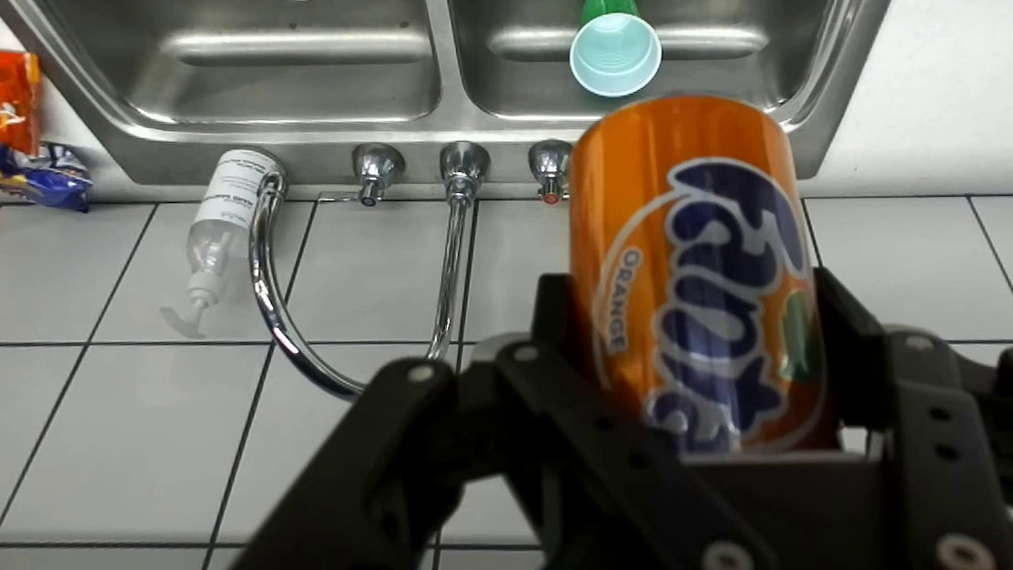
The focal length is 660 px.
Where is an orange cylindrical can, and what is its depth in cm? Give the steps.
Position in the image: (690, 258)
Edges: (573, 298), (811, 262)
Size in pixels = sqrt((811 - 573)**2 + (298 - 262)**2) = 241 px
Physical size ~ 5.1 cm
Distance = focal length * physical size / size in pixels = 660 * 5.1 / 241 = 14.0 cm
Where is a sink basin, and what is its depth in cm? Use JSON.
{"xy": [302, 36], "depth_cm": 77.9}
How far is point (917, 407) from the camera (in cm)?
9.5
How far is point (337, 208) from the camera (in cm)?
83.9
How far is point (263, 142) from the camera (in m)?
0.754
